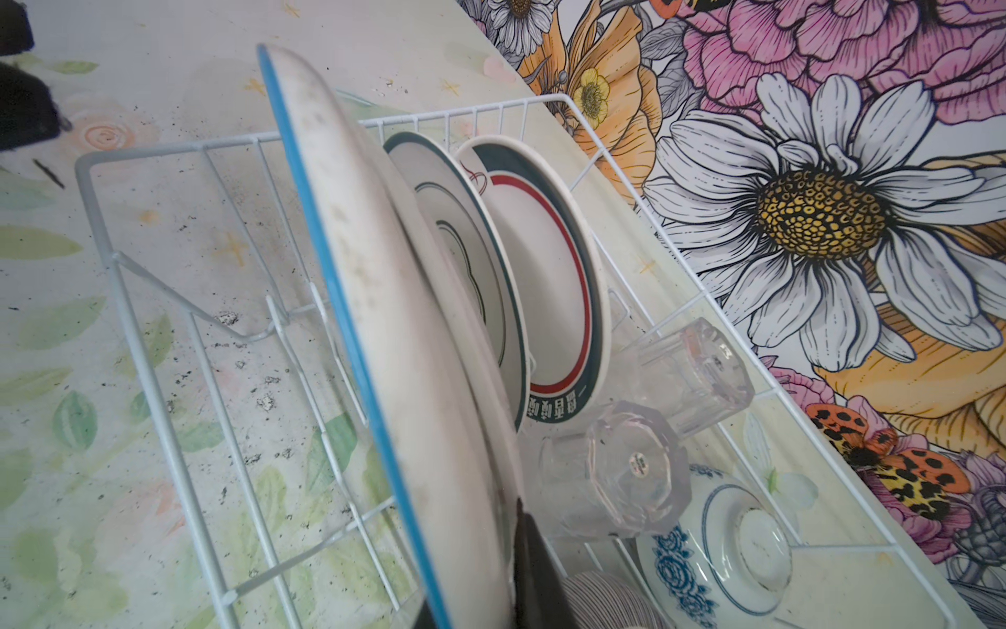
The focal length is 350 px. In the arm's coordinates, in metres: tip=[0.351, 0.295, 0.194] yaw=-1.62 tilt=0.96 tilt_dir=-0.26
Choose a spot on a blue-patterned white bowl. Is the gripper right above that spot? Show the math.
Blue-patterned white bowl: at (723, 539)
Where the gripper would land: (414, 526)
Gap right in the picture ≈ 0.199 m
Gap up in the picture ≈ -0.008 m
Picture right, in the arm's axes = (cos(yaw), sin(yaw)) = (cos(-1.62), sin(-1.62)) = (-0.049, -0.999)
Picture up, in the arm's axes = (-sin(yaw), cos(yaw)) = (0.999, -0.049)
Move = gap right × picture right + gap up × picture up = 0.199 × (-0.049, -0.999) + (-0.008) × (0.999, -0.049) = (-0.018, -0.198) m
New position = tip + move = (0.351, 0.295) + (-0.018, -0.198) = (0.333, 0.097) m
Distance to move = √((-0.018)² + (-0.198)²) = 0.199 m
Lined up (within 0.02 m)? 0.199 ≥ 0.02, so no
